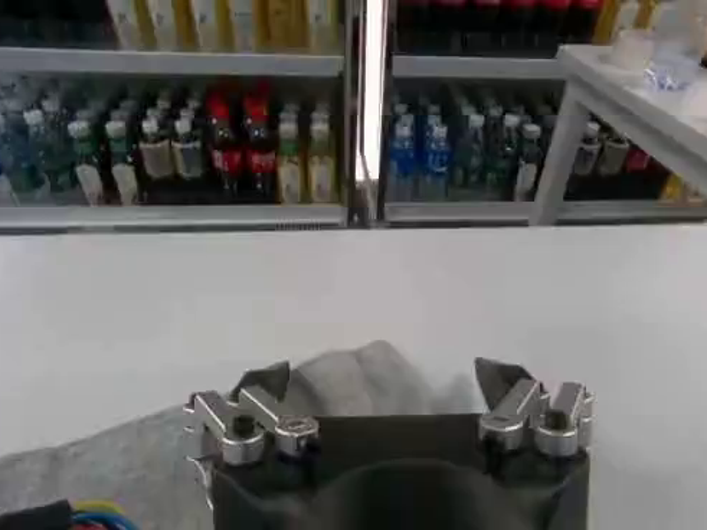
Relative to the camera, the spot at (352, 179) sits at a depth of 39.6 inches.
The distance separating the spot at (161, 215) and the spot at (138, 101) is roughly 11.2 inches.
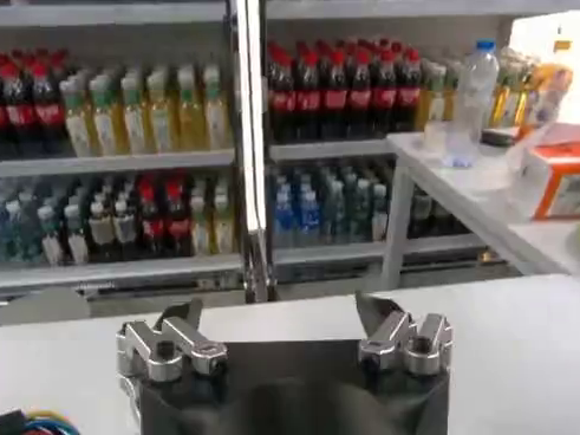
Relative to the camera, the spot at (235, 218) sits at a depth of 46.2 inches.
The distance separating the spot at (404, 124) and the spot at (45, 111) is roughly 37.9 inches.
